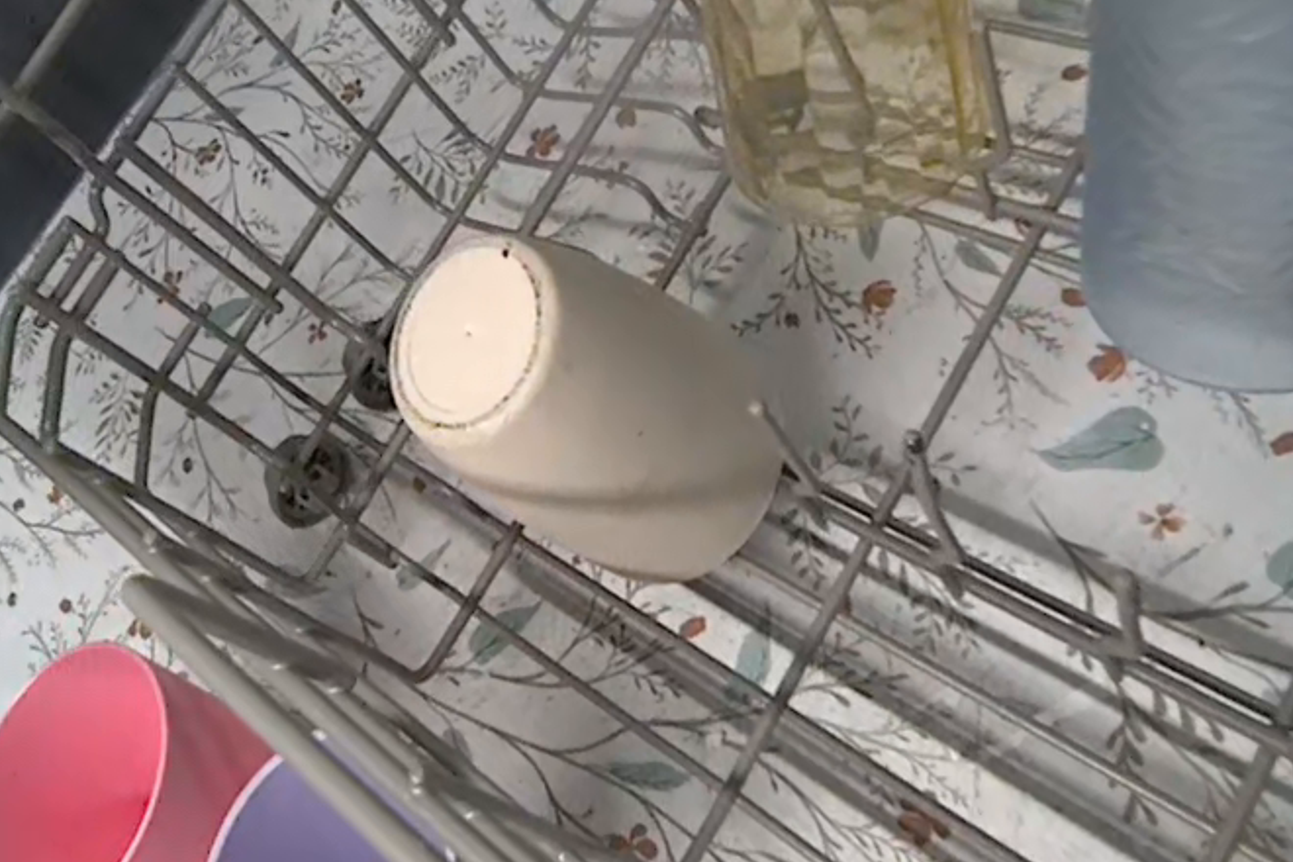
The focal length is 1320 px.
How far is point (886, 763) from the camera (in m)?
0.34
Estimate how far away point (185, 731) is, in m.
0.38
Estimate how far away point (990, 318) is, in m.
0.41
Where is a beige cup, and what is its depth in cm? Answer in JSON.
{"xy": [571, 388], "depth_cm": 31.2}
